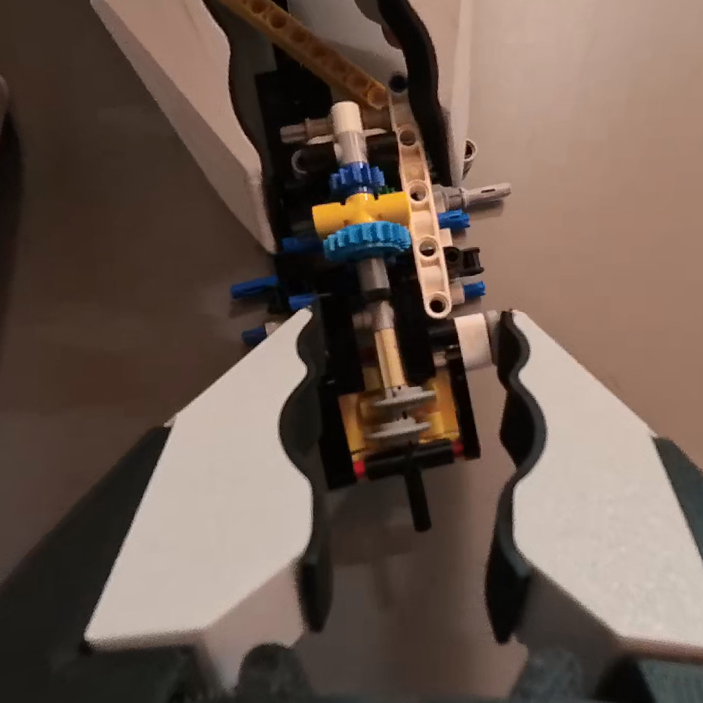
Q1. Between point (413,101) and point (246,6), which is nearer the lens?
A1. Point (413,101)

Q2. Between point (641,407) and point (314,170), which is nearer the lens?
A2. Point (314,170)

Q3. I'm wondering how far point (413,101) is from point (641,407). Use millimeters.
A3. 124 millimetres

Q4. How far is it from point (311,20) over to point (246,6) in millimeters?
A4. 31 millimetres

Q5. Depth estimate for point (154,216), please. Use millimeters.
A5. 200 millimetres

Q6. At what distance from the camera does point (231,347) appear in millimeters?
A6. 193 millimetres

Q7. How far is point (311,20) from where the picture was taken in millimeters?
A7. 206 millimetres

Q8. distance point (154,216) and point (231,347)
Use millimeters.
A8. 53 millimetres

